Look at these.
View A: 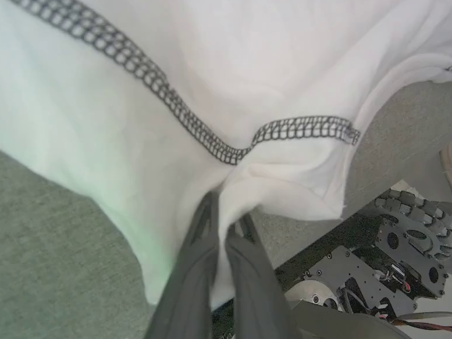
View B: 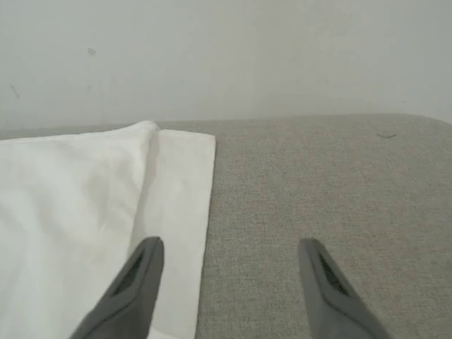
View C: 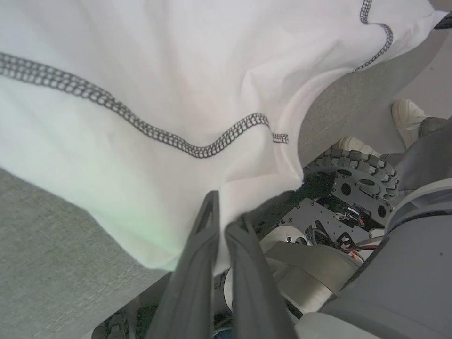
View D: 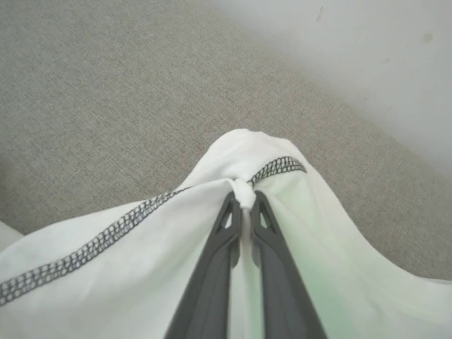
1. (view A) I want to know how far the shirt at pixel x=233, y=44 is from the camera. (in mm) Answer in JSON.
{"result_mm": 117}
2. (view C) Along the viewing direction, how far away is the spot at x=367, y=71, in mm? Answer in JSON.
{"result_mm": 231}
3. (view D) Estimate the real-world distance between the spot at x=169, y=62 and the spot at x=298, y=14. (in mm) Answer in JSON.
{"result_mm": 204}
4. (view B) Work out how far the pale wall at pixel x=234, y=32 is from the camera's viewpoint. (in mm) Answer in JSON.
{"result_mm": 469}
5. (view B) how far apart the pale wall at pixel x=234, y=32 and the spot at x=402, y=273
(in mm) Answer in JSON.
{"result_mm": 368}
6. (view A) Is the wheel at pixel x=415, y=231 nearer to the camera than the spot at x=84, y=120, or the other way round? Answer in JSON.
{"result": "spot at x=84, y=120"}
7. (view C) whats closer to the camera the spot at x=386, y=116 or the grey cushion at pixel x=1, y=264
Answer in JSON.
{"result": "grey cushion at pixel x=1, y=264"}
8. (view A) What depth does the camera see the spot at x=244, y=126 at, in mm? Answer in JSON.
{"result_mm": 123}
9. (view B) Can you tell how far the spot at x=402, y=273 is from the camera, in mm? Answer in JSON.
{"result_mm": 202}
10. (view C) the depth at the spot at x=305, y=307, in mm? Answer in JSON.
{"result_mm": 273}
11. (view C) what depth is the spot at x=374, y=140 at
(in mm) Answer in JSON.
{"result_mm": 741}
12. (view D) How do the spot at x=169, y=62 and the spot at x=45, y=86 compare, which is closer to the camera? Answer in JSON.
{"result": "spot at x=45, y=86"}
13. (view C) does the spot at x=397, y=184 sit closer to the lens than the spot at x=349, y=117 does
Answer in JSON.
{"result": false}
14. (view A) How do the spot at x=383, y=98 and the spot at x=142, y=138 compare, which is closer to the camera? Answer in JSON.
{"result": "spot at x=142, y=138"}
